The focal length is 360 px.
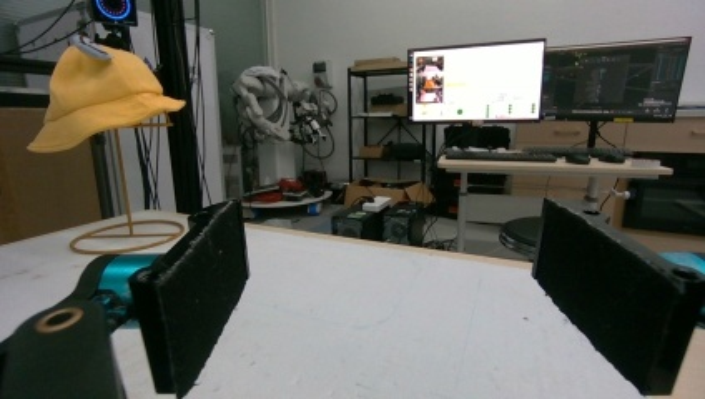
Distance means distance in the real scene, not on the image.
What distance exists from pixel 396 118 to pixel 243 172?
4.862 ft

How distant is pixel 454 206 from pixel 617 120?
4.785ft

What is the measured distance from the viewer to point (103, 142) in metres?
1.731

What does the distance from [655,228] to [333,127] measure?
8.791 ft

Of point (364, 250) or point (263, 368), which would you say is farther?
point (364, 250)

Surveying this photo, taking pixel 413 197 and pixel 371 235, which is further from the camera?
pixel 413 197

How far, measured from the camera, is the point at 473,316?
350 mm

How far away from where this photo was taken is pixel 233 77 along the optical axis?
10.963 ft

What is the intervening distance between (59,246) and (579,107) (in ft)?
6.103

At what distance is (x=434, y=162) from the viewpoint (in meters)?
3.196

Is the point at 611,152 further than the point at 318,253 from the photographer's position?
Yes

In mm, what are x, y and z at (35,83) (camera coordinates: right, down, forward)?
(-1671, -617, 1897)

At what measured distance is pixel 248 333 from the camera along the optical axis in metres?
0.326

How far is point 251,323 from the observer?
341mm

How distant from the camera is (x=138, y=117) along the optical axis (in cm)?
48.6

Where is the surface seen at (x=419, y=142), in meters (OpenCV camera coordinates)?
(0.637, -0.542, 3.357)

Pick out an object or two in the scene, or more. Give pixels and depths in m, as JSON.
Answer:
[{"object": "hat", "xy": [100, 92], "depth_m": 0.478}]

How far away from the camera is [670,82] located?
141.1cm
